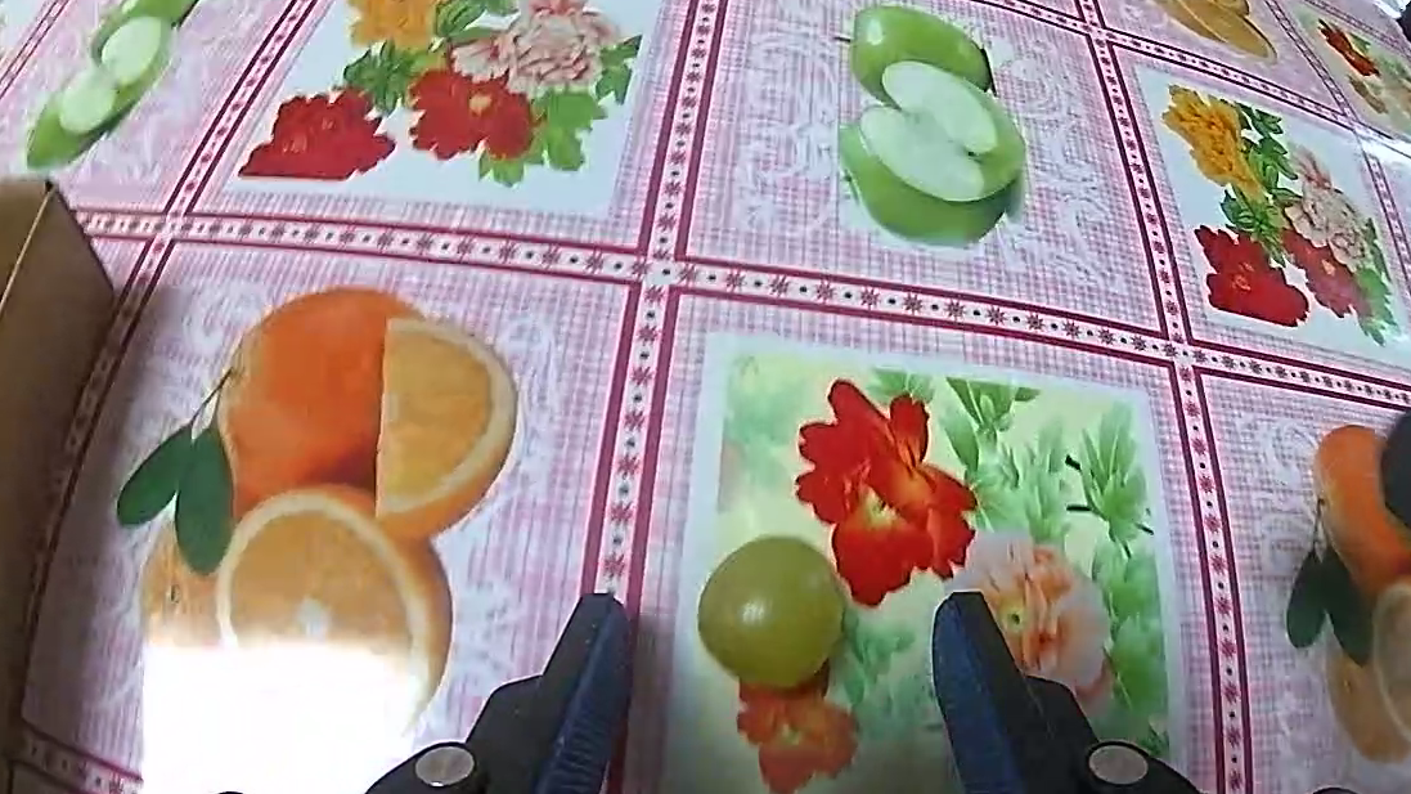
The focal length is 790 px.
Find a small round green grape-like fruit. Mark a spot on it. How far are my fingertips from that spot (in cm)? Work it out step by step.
Where the fingertips would meet: pixel (779, 615), depth ≈ 13.1 cm
Small round green grape-like fruit: pixel (772, 595), depth ≈ 11.5 cm
Ahead = object depth − fingertip depth = 11.5 − 13.1 = -1.6 cm
Right of the fingertips ≈ -0.1 cm
Down from the fingertips ≈ -0.7 cm
Total distance = √(ahead² + right² + down²) = √((-1.6)² + (-0.1)² + (-0.7)²) = 1.7 cm
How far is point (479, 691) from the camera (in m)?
0.12
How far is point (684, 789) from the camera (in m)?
0.12
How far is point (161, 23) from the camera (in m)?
0.17
